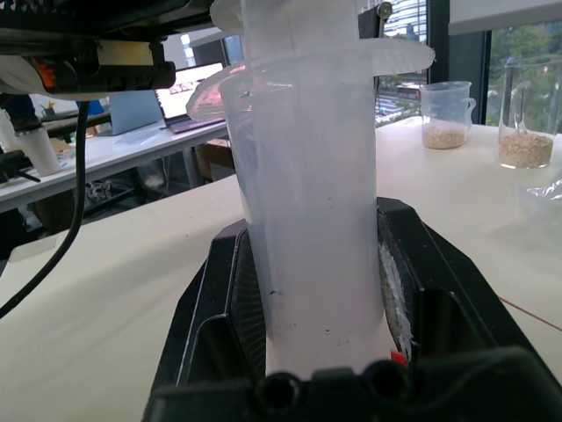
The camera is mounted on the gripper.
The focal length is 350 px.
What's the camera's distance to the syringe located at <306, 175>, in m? Depth: 0.074 m.
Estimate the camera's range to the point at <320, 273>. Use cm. 7.9 cm, roughly.
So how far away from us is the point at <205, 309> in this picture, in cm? Its depth is about 6.4 cm.
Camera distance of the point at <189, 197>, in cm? Maybe 56.7 cm.
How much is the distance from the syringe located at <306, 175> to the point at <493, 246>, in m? Somewhere around 0.288 m.
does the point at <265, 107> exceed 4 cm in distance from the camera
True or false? true
